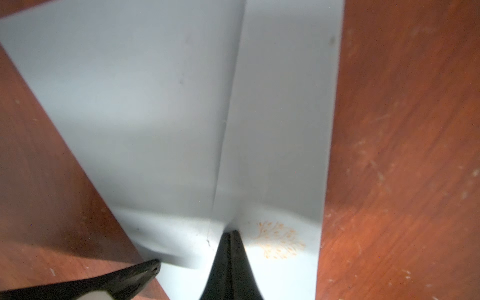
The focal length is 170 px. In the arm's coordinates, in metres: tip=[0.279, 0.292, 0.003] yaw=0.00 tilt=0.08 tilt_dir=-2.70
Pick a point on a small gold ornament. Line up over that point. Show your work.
Small gold ornament: at (279, 242)
Where the gripper would land: (228, 242)
Offset right in the image ~ 0.027 m
Offset up in the image ~ 0.005 m
Image right, in the arm's axes = (cos(yaw), sin(yaw)) = (cos(0.00), sin(0.00)) = (1.000, 0.000)
Image up, in the arm's axes = (-sin(yaw), cos(yaw)) = (0.000, 1.000)
Move = offset right * image right + offset up * image up = 0.027 * (1.000, 0.000) + 0.005 * (0.000, 1.000) = (0.027, 0.005) m
New position = tip + move = (0.279, 0.292) + (0.027, 0.005) = (0.306, 0.297) m
Distance to move = sqrt(0.027**2 + 0.005**2) = 0.027 m
Lined up to begin with (within 0.02 m)? 0.027 >= 0.02, so no
